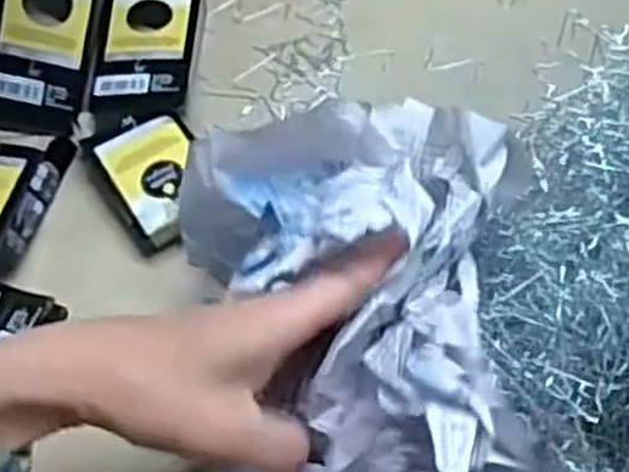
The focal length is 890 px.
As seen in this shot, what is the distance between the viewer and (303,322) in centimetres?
34.8

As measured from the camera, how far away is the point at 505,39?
0.536m

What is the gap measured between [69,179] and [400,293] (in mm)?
244

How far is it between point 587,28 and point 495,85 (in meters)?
0.071

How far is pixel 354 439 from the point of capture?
12.75 inches

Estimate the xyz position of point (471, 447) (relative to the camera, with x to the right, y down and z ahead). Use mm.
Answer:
(47, 64, 261)

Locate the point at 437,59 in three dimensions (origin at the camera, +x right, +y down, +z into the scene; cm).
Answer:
(7.5, -10.6, 53.7)

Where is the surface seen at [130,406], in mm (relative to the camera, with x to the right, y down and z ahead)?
(-65, 61, 323)

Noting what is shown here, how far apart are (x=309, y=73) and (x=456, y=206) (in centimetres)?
20.7

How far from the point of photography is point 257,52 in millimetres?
551

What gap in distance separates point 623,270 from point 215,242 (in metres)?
0.192

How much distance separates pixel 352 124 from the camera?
1.271ft

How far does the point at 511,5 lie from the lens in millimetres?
549

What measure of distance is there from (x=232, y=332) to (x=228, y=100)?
23.4 centimetres

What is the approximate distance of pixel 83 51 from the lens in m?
0.536

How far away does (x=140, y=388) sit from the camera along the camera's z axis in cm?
32.3

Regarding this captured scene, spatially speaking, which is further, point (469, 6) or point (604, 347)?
point (469, 6)

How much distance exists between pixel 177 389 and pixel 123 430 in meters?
0.024

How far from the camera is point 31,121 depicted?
559 mm

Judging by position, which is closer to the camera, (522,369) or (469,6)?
(522,369)
